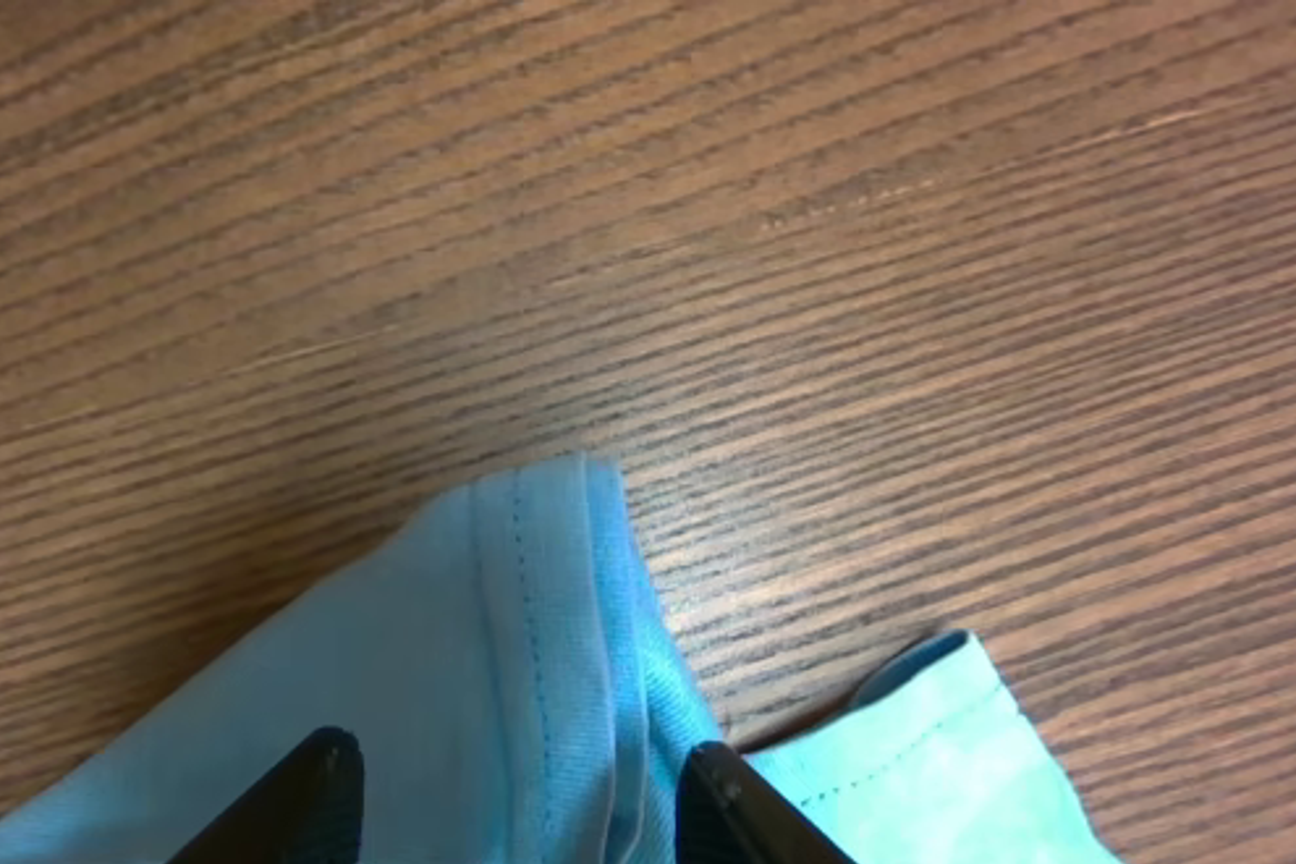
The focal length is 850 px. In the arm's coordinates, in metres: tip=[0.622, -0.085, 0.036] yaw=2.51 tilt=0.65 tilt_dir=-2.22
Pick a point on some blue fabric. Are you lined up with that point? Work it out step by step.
Blue fabric: pixel (480, 650)
Where the gripper would land if lowered vertically: (518, 743)
Gap right in the picture ≈ -0.006 m
Gap up in the picture ≈ 0.013 m
Picture right, in the arm's axes = (cos(yaw), sin(yaw)) = (cos(2.51), sin(2.51)) = (-0.807, 0.590)
Picture up, in the arm's axes = (-sin(yaw), cos(yaw)) = (-0.590, -0.807)
Move = gap right × picture right + gap up × picture up = -0.006 × (-0.807, 0.590) + 0.013 × (-0.590, -0.807) = (-0.003, -0.014) m
New position = tip + move = (0.622, -0.085) + (-0.003, -0.014) = (0.619, -0.099) m
Distance to move = √((-0.003)² + (-0.014)²) = 0.014 m
Lined up (within 0.02 m)? 0.014 < 0.02, so yes
